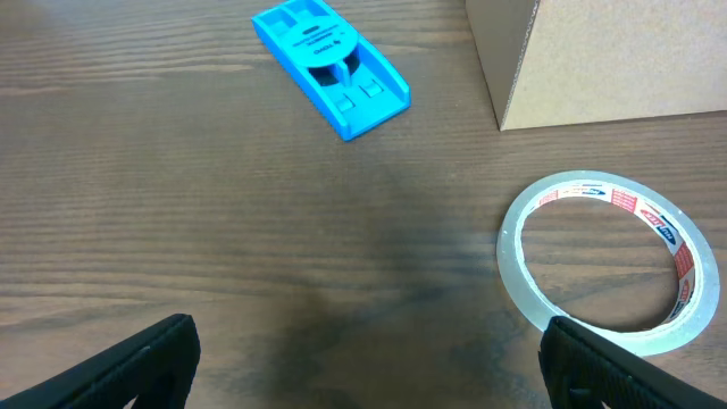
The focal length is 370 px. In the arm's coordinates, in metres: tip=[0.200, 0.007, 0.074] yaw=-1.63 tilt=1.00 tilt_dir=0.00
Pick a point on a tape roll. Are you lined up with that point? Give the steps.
Tape roll: at (609, 188)
Going straight down, the gripper lands at: (382, 374)
Gap right in the image ≈ 0.122 m
Gap up in the image ≈ 0.086 m
Image right, in the arm's axes = (cos(yaw), sin(yaw)) = (cos(-1.63), sin(-1.63)) = (-0.059, -0.998)
Image up, in the arm's axes = (-sin(yaw), cos(yaw)) = (0.998, -0.059)
Move = gap right * image right + gap up * image up = 0.122 * (-0.059, -0.998) + 0.086 * (0.998, -0.059) = (0.079, -0.127) m
New position = tip + move = (0.200, 0.007) + (0.079, -0.127) = (0.279, -0.120) m
Distance to move = sqrt(0.079^2 + (-0.127)^2) = 0.150 m
Lined up (within 0.02 m)? 0.150 >= 0.02, so no
